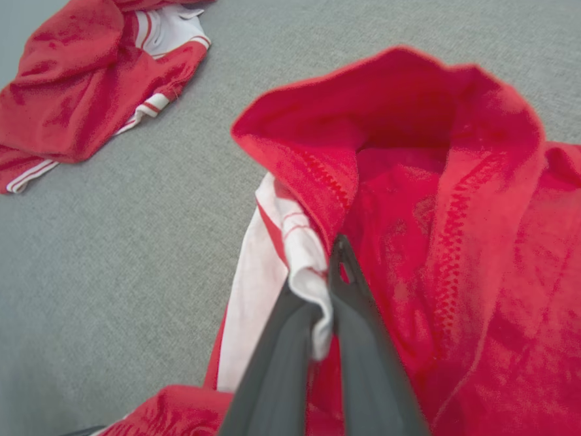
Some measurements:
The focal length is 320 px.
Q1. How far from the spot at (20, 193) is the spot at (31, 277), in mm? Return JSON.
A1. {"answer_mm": 91}

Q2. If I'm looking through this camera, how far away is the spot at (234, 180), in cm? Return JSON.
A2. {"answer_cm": 20.4}

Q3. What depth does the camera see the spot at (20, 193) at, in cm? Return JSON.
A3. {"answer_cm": 28.7}

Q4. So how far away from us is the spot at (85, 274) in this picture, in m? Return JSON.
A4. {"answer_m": 0.218}

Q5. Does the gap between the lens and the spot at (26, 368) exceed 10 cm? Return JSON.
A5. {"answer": true}

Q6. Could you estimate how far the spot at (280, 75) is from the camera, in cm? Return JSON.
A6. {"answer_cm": 23.5}

